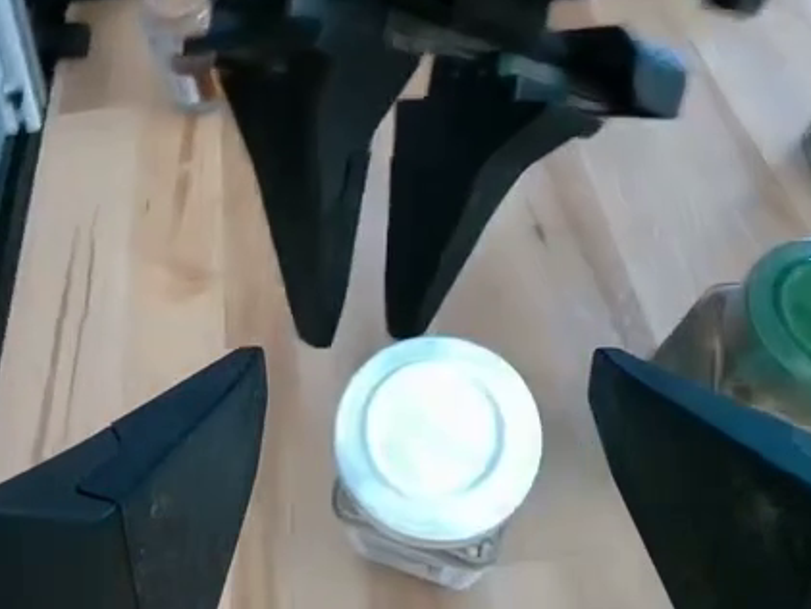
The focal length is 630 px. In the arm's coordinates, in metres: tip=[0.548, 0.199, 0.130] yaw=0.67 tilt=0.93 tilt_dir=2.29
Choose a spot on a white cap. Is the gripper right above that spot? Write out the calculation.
White cap: pixel (436, 411)
Spot straight below the gripper: (430, 428)
Error right in the picture: about 0.002 m
Error up in the picture: about 0.004 m
Picture right, in the arm's axes = (cos(yaw), sin(yaw)) = (cos(0.67), sin(0.67)) = (0.784, 0.621)
Picture up, in the arm's axes = (-sin(yaw), cos(yaw)) = (-0.621, 0.784)
Move = error right * picture right + error up * picture up = 0.002 * (0.784, 0.621) + 0.004 * (-0.621, 0.784) = (-0.001, 0.004) m
Goal = tip + move = (0.548, 0.199) + (-0.001, 0.004) = (0.547, 0.203) m
Length of the move = sqrt((-0.001)^2 + 0.004^2) = 0.004 m
Lined up (within 0.02 m)? 0.004 < 0.02, so yes
